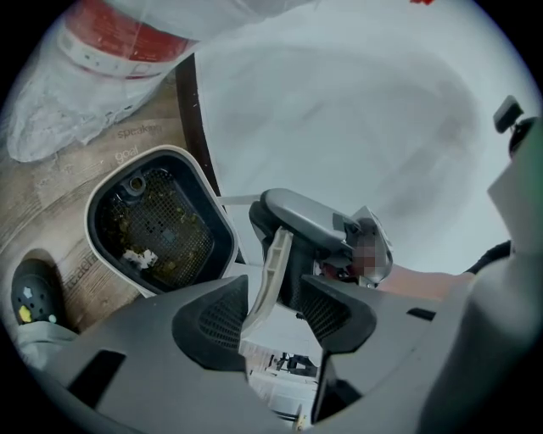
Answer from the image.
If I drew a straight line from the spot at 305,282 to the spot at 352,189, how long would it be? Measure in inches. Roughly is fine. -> 11 in
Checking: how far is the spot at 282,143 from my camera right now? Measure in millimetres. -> 279 mm
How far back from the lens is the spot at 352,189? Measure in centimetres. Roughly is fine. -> 28 cm
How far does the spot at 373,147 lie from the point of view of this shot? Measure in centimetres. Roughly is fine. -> 22 cm
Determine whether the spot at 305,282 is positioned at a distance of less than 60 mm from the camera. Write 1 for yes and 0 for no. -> 0
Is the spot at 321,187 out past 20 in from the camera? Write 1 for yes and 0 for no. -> 0
